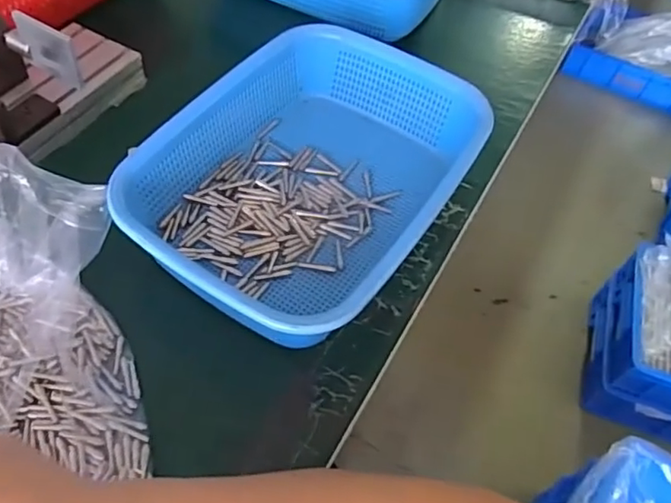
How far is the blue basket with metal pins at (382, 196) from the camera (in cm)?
48.4
